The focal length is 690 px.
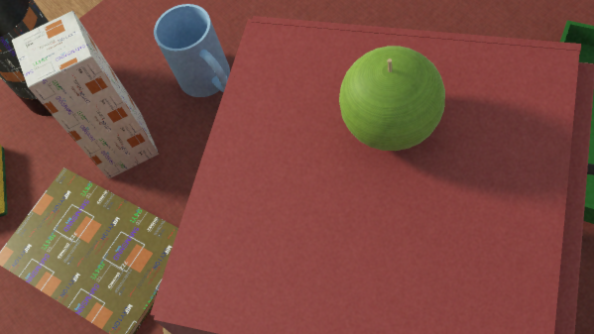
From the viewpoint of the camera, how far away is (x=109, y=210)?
31.22 inches

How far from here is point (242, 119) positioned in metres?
0.483

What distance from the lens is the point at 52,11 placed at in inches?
82.08

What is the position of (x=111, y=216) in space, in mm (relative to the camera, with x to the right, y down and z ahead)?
(-215, 58, 789)

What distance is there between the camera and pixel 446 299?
15.81 inches

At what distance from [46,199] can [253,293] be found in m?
0.480

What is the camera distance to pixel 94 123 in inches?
29.07

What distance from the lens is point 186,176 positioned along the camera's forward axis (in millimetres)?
813

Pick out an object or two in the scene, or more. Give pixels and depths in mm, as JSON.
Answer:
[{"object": "mug", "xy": [195, 56], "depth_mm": 796}, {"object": "book", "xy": [92, 254], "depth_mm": 770}]

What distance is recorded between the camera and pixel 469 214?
0.424 metres

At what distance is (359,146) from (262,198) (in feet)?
0.242

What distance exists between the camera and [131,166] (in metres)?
0.827

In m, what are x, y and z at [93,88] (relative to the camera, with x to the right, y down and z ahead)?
(-0.208, -0.080, 0.697)

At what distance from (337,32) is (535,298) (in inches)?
9.18
